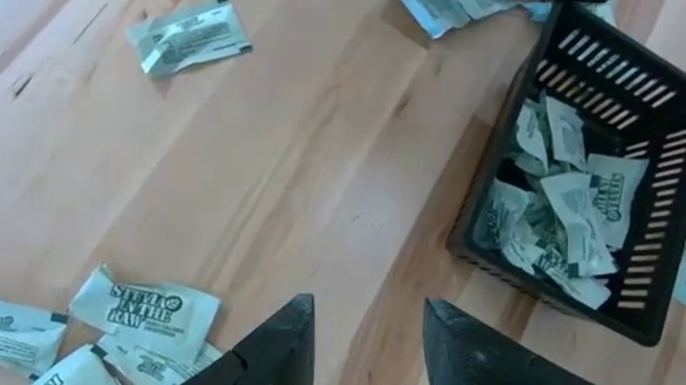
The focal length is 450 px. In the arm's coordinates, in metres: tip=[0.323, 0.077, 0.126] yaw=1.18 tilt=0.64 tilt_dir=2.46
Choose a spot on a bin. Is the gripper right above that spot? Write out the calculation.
Bin: at (661, 198)
Where the gripper would land: (303, 341)
Gap right in the picture: about 0.196 m
Gap up in the picture: about 0.078 m
Picture right, in the arm's axes = (cos(yaw), sin(yaw)) = (cos(1.18), sin(1.18)) = (0.381, 0.925)
Picture up, in the arm's axes = (-sin(yaw), cos(yaw)) = (-0.925, 0.381)
Move = gap right * picture right + gap up * picture up = 0.196 * (0.381, 0.925) + 0.078 * (-0.925, 0.381) = (0.003, 0.211) m
Goal = tip + move = (0.323, 0.077) + (0.003, 0.211) = (0.326, 0.288) m
Distance to move = sqrt(0.003^2 + 0.211^2) = 0.211 m
Lined up (within 0.02 m)? 0.211 >= 0.02, so no
